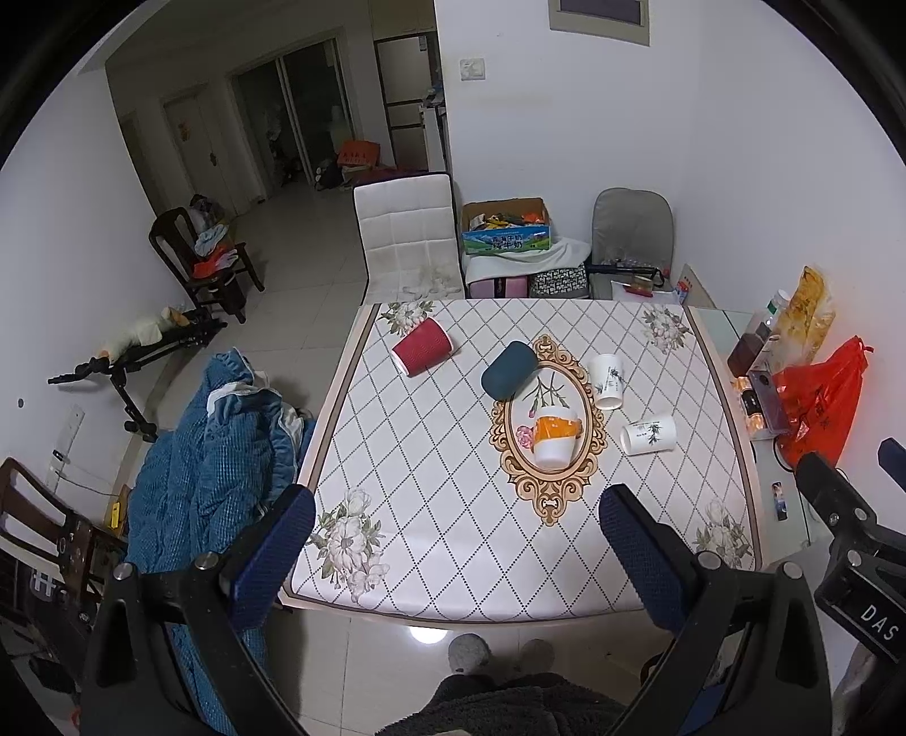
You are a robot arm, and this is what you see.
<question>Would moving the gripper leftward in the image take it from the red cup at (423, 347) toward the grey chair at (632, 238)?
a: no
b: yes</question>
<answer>a: no</answer>
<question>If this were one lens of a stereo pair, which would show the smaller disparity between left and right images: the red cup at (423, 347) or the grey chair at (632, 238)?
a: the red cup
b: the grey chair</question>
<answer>b: the grey chair</answer>
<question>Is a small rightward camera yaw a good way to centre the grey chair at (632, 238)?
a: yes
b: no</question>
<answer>a: yes</answer>
